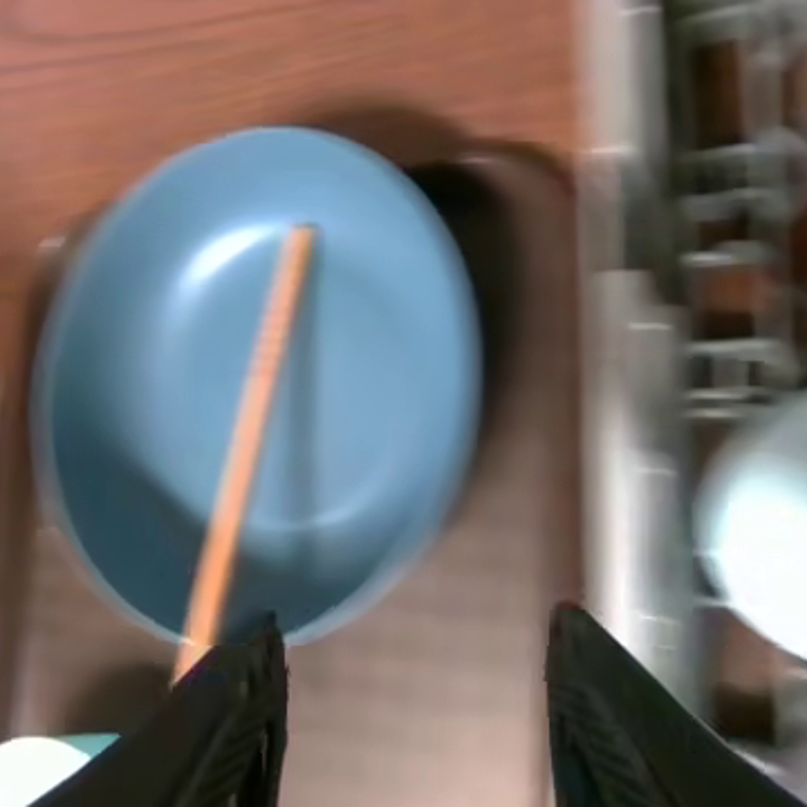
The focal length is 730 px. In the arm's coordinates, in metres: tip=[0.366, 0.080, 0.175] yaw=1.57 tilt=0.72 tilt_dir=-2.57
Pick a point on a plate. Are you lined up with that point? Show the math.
Plate: pixel (171, 359)
Where the gripper would land if lowered straight down: (619, 572)
Gap right in the image: about -0.201 m
Gap up in the image: about 0.092 m
Image right, in the arm's axes = (cos(yaw), sin(yaw)) = (cos(1.57), sin(1.57)) = (0.001, 1.000)
Image up, in the arm's axes = (-sin(yaw), cos(yaw)) = (-1.000, 0.001)
Move = gap right * image right + gap up * image up = -0.201 * (0.001, 1.000) + 0.092 * (-1.000, 0.001) = (-0.092, -0.201) m
Target = tip + move = (0.366, 0.080) + (-0.092, -0.201) = (0.274, -0.121) m
Distance to move = sqrt((-0.092)^2 + (-0.201)^2) = 0.221 m
Lined up (within 0.02 m)? 0.221 >= 0.02, so no
